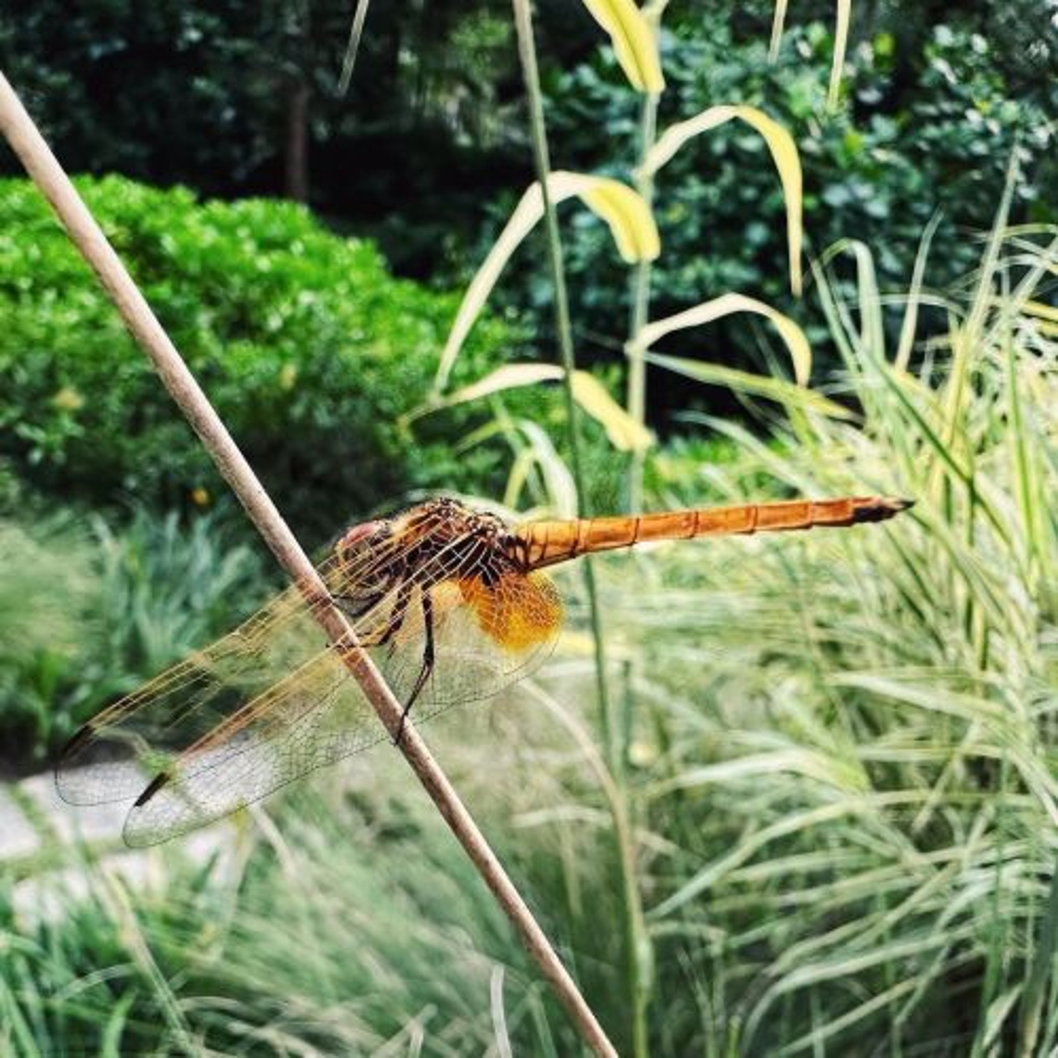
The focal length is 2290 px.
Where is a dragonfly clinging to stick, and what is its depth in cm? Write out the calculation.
Pixel: (407, 625)
Opposite edges: (64, 790), (908, 504)
Apparent size = √((908 − 64)² + (790 − 504)²) = 891 px
Physical size ≈ 6.3 cm
Distance from the camera = focal length × physical size / apparent size = 2290 × 6.3 / 891 = 16.2 cm
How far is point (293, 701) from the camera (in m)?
0.161
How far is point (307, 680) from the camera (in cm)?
15.9
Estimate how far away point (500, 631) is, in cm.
17.0
